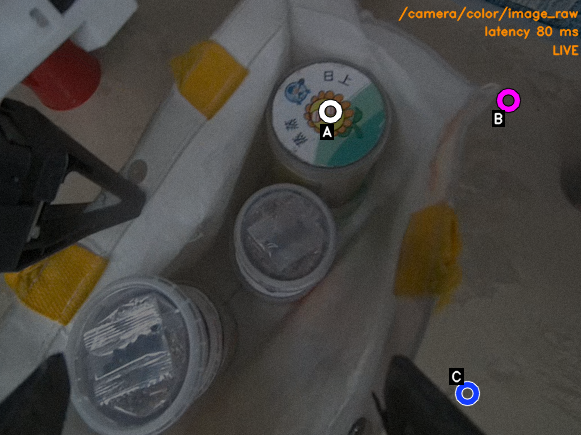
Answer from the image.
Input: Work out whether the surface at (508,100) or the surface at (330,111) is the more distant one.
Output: surface at (508,100)
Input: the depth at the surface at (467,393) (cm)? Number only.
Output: 38.9
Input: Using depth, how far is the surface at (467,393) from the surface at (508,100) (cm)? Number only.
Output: 29.4
